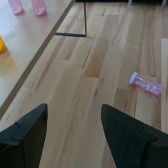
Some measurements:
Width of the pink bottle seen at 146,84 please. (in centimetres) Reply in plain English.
I'd say 2.3 centimeters.

